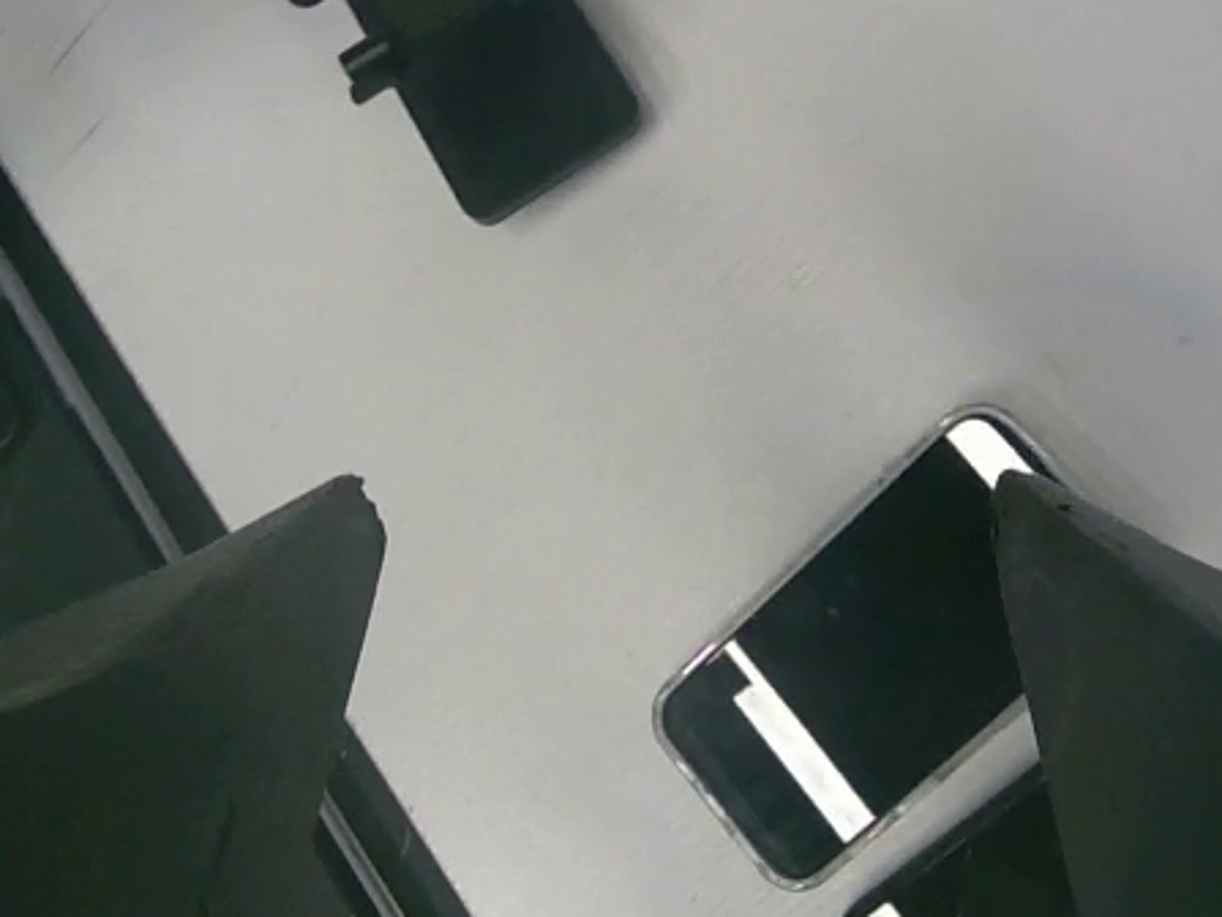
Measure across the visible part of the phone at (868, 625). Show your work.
Physical span ~ 7.1 cm
Edge pixels: (808, 560), (975, 740)
Span in the image = sqrt((975 - 808)**2 + (740 - 560)**2) = 246 px
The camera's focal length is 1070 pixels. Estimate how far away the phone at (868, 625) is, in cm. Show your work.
Depth = focal length * physical span / span in the image = 1070 * 7.1 / 246 = 30.9 cm
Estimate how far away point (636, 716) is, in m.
0.350
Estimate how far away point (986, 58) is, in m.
0.334
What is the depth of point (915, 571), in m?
0.317
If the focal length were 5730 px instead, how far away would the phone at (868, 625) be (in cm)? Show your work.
Depth = focal length * physical span / span in the image = 5730 * 7.1 / 246 = 165.4 cm
